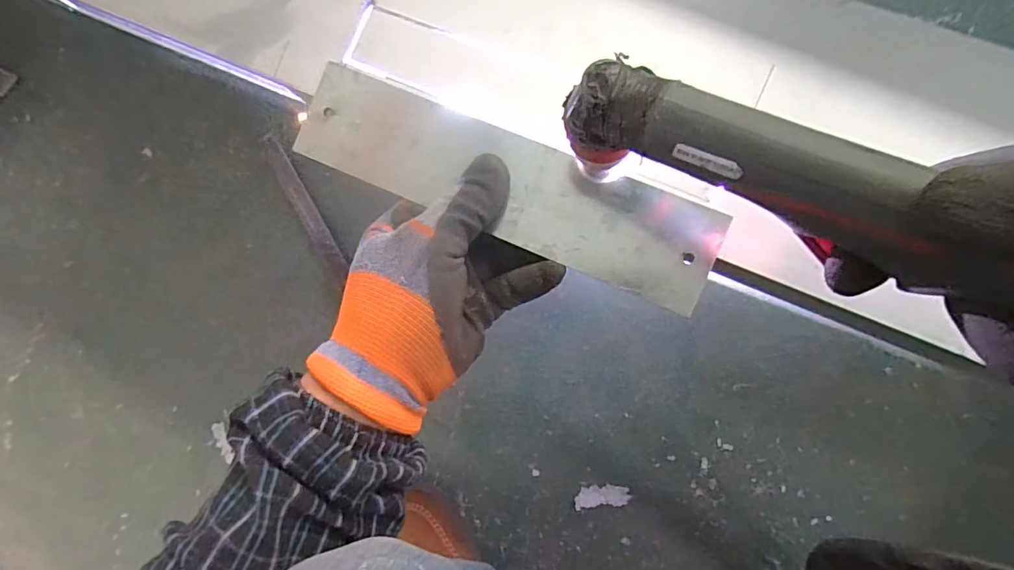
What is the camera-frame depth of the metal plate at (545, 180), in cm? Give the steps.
Opposite edges: (312, 100), (713, 268)
True size parallel to the image plane ≈ 24.3 cm
Size in the image = √((713 - 312)² + (268 - 100)²) = 435 px
Focal length ≈ 520 px
Depth = focal length × true size / size in the image = 520 × 24.3 / 435 = 29.0 cm
